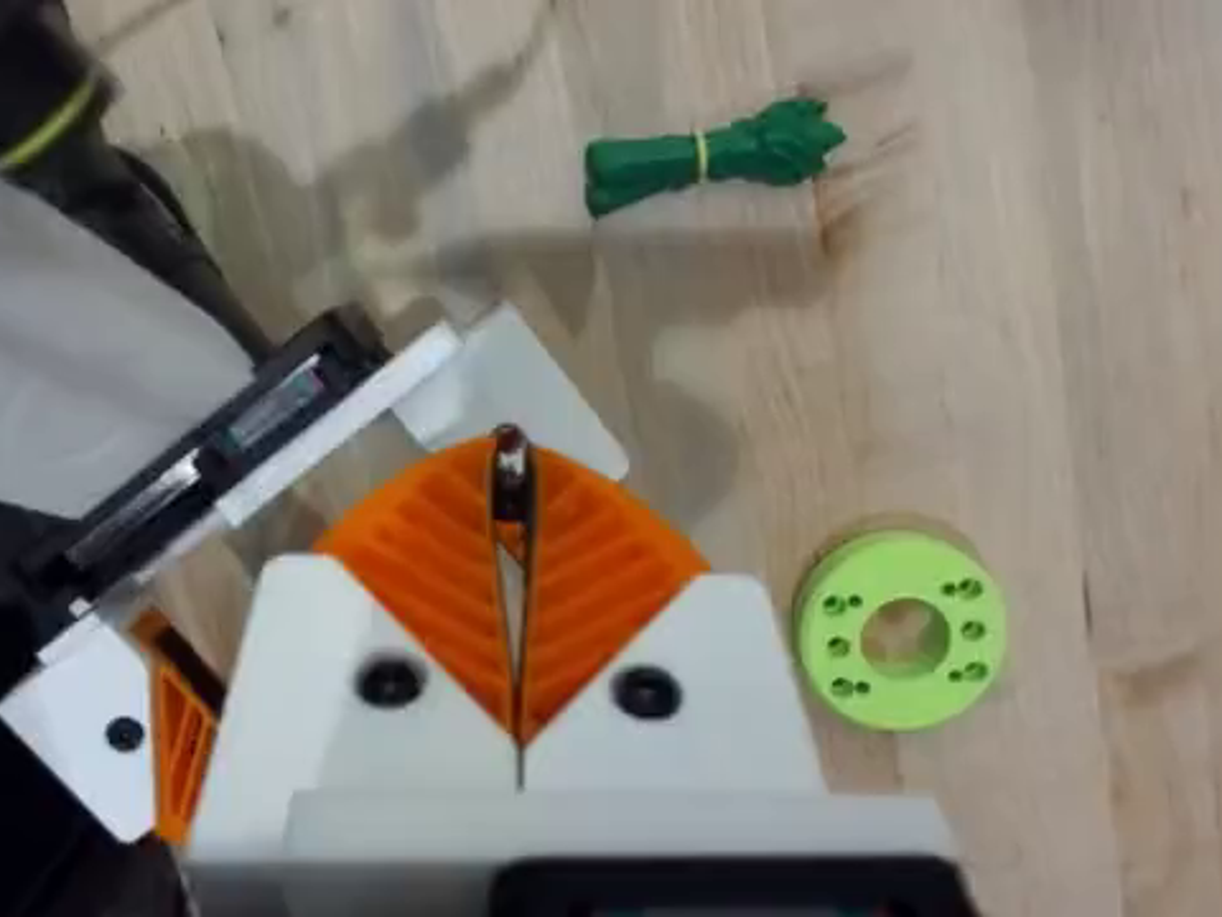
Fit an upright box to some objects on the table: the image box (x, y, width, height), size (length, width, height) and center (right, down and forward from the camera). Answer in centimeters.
1. green bundle: [586, 97, 259, 122], [10.0, 3.1, 2.2], [3.9, -12.2, 38.5] cm

